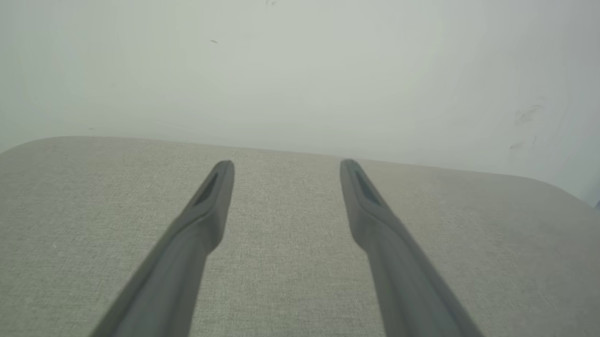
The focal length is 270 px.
distance camera point column 121, row 25
Answer: 50.1 cm
Taking 90 cm as the threshold, is point column 585, row 241 beyond it from the camera? (Y/N)
Answer: N
Can you see whether point column 492, row 71 or point column 239, row 251 is farther from the camera?
Answer: point column 492, row 71
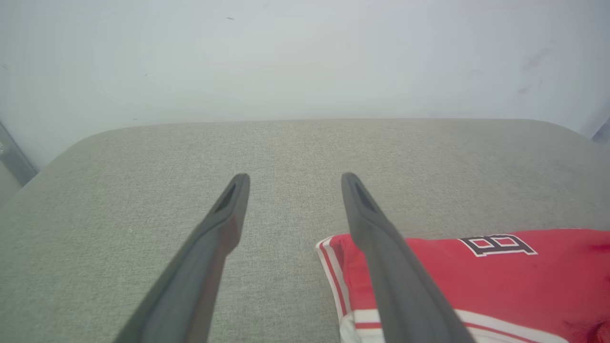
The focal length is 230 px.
distance camera point column 550, row 245
Answer: 22.8 cm
Taking 30 cm as the threshold, is point column 413, row 102 beyond it from the camera? (Y/N)
Answer: Y
Can you see whether point column 249, row 149 or point column 368, row 244 is farther from the camera?
Answer: point column 249, row 149
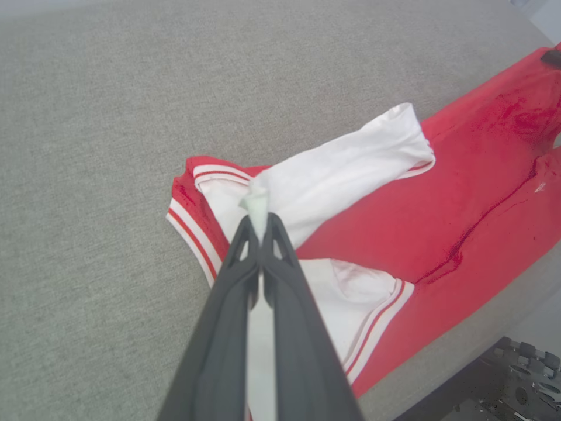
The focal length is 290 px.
distance camera point column 437, row 288
Answer: 23.9 cm
Taking 50 cm as the threshold, is point column 106, row 34 beyond it from the camera? (Y/N)
Answer: N
Can you see whether point column 436, row 275 or point column 34, row 366 is farther from the camera?
Answer: point column 436, row 275
